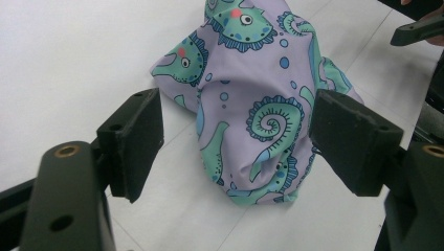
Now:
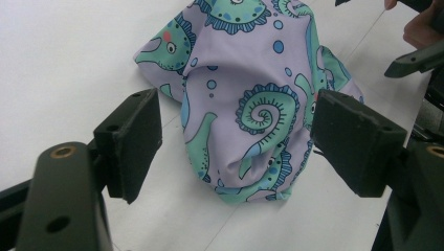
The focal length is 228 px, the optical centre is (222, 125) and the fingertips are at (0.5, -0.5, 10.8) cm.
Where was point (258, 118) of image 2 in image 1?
[266, 126]
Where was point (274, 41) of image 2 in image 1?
[281, 57]
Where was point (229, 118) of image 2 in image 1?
[241, 127]
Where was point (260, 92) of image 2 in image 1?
[268, 103]
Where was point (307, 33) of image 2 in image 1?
[310, 50]
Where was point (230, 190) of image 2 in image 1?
[242, 193]
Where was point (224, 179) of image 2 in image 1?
[236, 182]
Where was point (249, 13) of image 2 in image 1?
[258, 33]
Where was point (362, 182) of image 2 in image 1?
[360, 181]
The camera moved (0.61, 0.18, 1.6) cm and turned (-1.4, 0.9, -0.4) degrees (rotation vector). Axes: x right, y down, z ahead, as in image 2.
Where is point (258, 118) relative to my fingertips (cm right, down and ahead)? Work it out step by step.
Match in image 1: (266, 126)
Lens distortion: small
With the camera's turn undone = (266, 126) rotated by (1.4, -0.9, 0.4) degrees = (262, 121)
Shift in x = 262 − 258 = 4 px, too small to triangulate
Depth ≈ 14.7 cm
Right of the camera = (x − centre x) × depth / focal length = (258 − 222) × 14.7 / 228 = 2.3 cm
Down from the camera = (y − centre y) × depth / focal length = (118 − 125) × 14.7 / 228 = -0.5 cm
Offset = (right, down, depth) − fingertips = (2.3, -0.5, 14.7) − (0.5, -0.5, 10.8) = (1.8, 0.0, 3.9) cm
Would the fingertips close on that exact spot? no
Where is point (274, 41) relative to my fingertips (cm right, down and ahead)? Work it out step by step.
Match in image 1: (281, 57)
Lens distortion: small
With the camera's turn undone = (281, 57) rotated by (1.4, -0.9, 0.4) degrees = (278, 52)
Shift in y = 52 − 41 = 11 px
Pixels from centre = 52 − 125 = -73 px
Depth = (focal length × move down − pixels from centre × move ahead) / shift = (228 × 0.18 − (-73) × 1.6) / 11 = (41.04 − (-116.8)) / 11 = 157.84 / 11 = 14.3 cm
Right of the camera = (x − centre x) × depth / focal length = (274 − 222) × 14.3 / 228 = 3.3 cm
Down from the camera = (y − centre y) × depth / focal length = (41 − 125) × 14.3 / 228 = -5.3 cm
Offset = (right, down, depth) − fingertips = (3.3, -5.3, 14.3) − (0.5, -0.5, 10.8) = (2.8, -4.8, 3.5) cm
Would the fingertips close on that exact spot? no
